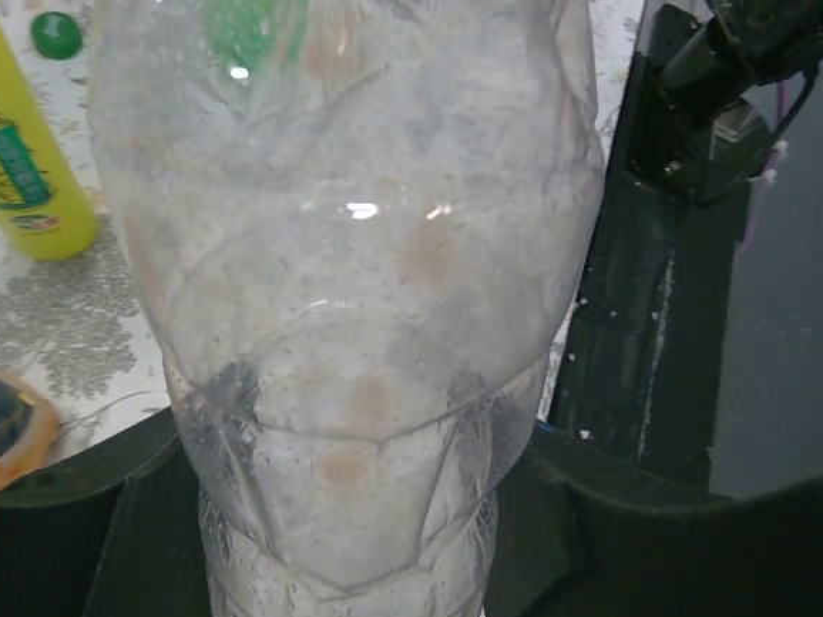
teleop here, will the small round cap fit between the pads at 0.01 meters open? Yes or no?
Answer:
no
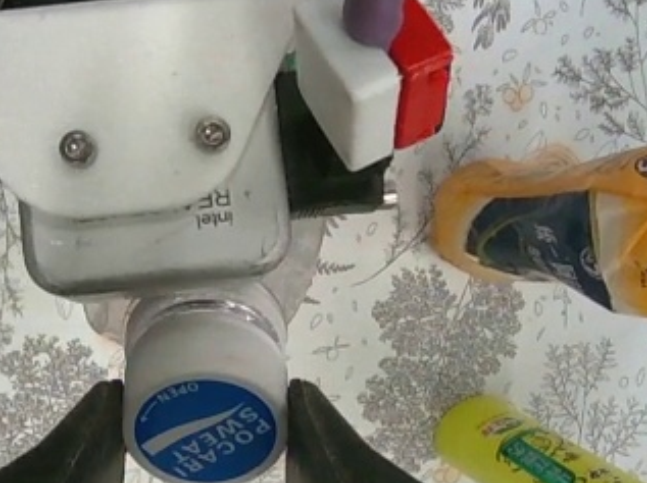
teleop here, will the blue label fit between the pads at 0.01 meters open? Yes or no?
Answer:
no
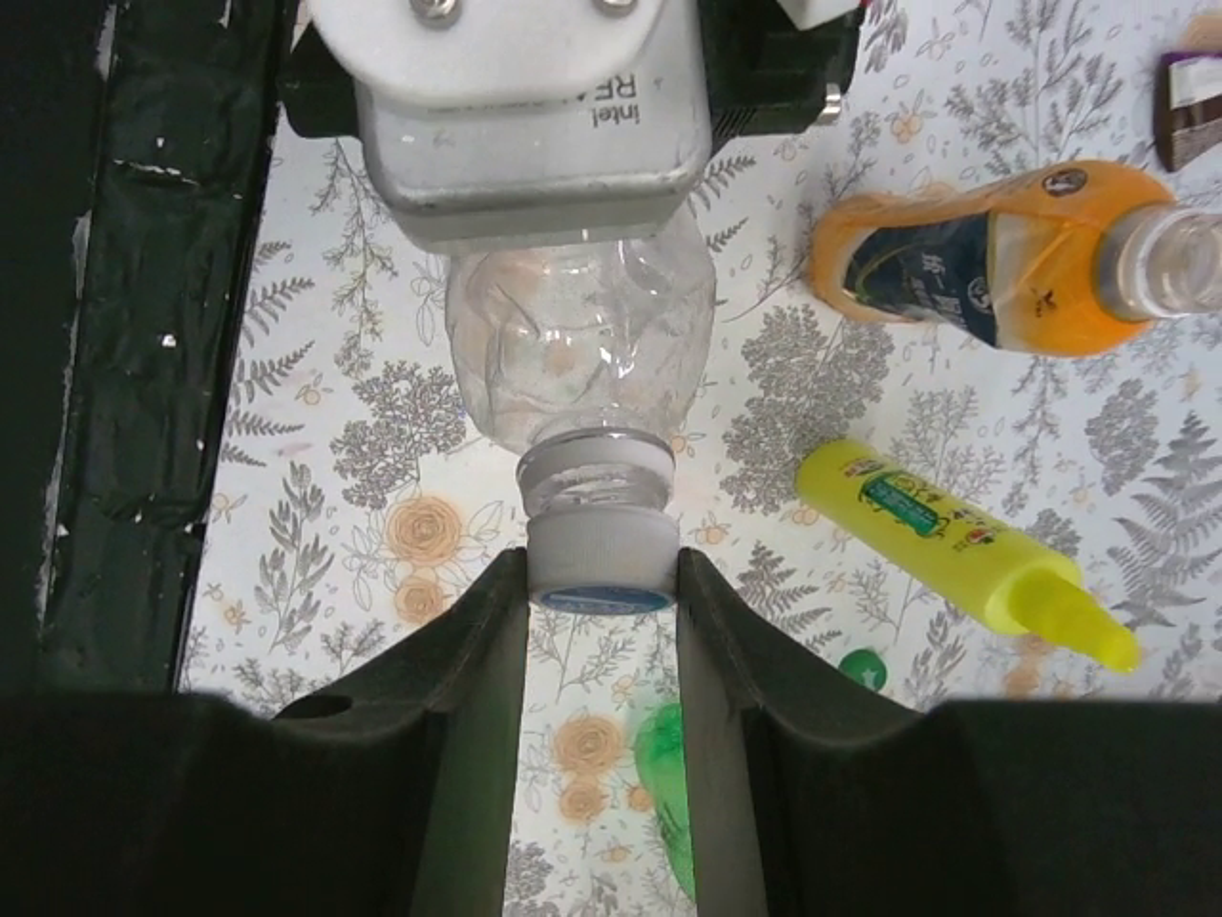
teleop here, will the slim yellow bottle at (1020, 587) fit between the pads at 0.079 meters open? Yes or no?
Answer:
yes
